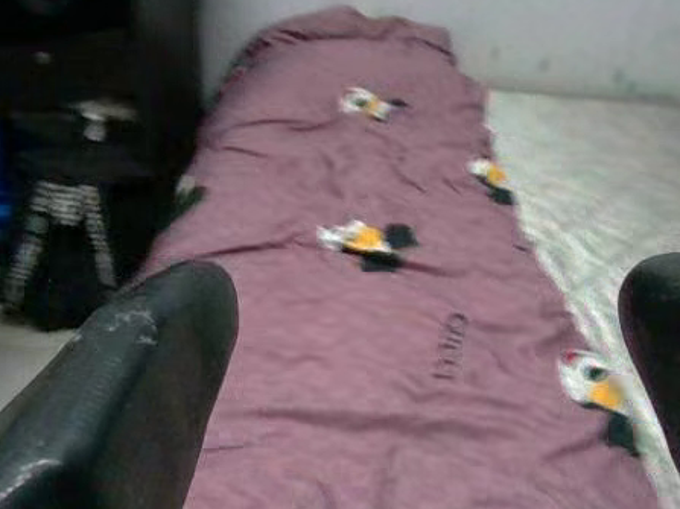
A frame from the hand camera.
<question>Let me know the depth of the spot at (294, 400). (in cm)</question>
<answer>56 cm</answer>
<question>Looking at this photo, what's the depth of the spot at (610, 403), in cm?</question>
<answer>57 cm</answer>
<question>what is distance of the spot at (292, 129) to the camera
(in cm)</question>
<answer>104 cm</answer>
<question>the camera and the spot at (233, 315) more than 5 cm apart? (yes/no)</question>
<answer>yes</answer>
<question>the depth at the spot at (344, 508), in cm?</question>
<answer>47 cm</answer>
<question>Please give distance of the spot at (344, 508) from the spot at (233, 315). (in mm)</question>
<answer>402 mm</answer>
